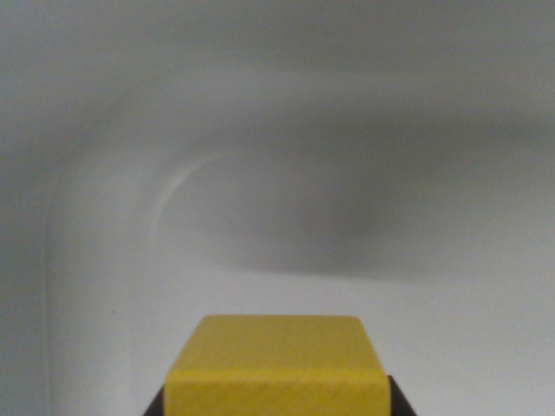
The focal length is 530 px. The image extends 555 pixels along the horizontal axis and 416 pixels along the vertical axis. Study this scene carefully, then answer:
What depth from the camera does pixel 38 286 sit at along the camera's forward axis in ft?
0.675

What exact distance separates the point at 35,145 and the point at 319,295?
124mm

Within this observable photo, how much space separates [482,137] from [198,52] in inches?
4.45

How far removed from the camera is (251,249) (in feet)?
0.693

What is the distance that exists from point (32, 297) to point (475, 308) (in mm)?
172

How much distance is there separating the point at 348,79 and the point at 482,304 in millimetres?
103

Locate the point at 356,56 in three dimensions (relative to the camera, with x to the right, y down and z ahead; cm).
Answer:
(2.9, -6.0, 20.2)

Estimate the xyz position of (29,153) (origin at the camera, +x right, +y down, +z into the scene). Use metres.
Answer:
(-0.096, -0.023, 0.204)

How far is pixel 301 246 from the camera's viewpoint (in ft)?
0.690

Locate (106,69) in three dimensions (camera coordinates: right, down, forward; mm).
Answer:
(-67, -55, 204)

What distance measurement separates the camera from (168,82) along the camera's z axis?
0.668 ft

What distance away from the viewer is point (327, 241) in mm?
210

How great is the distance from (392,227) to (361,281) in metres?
0.025

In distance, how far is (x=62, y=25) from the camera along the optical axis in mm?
203

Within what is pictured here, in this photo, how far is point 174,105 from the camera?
0.676 ft

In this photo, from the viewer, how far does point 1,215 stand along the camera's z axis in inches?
8.02

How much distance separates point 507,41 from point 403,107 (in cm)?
4.5

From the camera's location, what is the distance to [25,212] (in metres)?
0.204
